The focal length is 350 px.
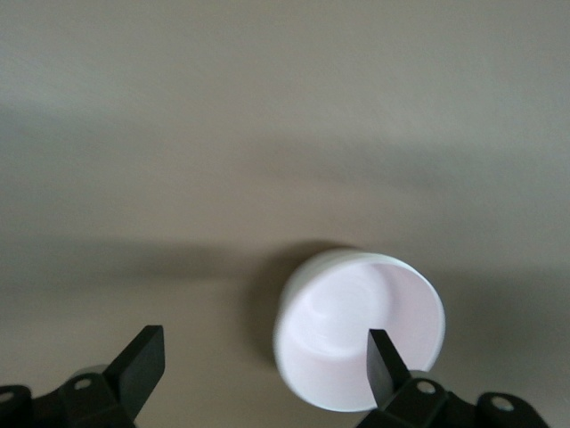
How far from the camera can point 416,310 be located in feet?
0.819

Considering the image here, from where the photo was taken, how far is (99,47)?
208mm

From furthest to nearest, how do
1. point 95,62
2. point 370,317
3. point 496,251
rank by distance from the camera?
1. point 496,251
2. point 370,317
3. point 95,62

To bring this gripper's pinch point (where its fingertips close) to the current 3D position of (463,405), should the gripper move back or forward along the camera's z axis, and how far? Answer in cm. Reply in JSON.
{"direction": "back", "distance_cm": 6.1}

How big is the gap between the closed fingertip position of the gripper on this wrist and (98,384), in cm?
7.7

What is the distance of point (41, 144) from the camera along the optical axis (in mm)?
215

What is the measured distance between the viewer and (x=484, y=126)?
259 mm

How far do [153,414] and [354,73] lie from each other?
0.980 ft

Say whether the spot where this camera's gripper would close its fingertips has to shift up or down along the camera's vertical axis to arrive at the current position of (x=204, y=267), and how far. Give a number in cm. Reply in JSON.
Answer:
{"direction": "up", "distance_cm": 2.7}

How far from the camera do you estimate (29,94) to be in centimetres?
20.8

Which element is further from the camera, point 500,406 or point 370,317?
point 370,317

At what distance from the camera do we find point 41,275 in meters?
0.234

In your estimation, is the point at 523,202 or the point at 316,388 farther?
the point at 523,202

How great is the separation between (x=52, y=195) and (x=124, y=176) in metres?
0.048

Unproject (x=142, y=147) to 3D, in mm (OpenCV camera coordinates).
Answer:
(-95, -46, 225)

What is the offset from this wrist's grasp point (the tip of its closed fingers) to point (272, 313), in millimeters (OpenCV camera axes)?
(-1, 12, 103)

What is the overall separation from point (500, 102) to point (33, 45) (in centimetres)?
31.5

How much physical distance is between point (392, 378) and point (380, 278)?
0.477 ft

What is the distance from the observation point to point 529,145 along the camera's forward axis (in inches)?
10.57

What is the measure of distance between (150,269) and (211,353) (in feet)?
0.268

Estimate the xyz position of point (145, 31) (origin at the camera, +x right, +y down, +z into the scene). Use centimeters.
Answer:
(-8.7, -11.4, 21.0)

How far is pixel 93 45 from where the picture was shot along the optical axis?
0.207 metres

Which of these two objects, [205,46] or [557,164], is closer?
[205,46]

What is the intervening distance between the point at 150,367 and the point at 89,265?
0.436 feet

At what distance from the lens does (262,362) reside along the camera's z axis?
276 mm

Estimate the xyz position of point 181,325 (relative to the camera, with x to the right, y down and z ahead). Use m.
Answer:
(-0.080, 0.081, 0.258)

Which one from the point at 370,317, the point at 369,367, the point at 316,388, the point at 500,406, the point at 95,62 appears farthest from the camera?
the point at 370,317
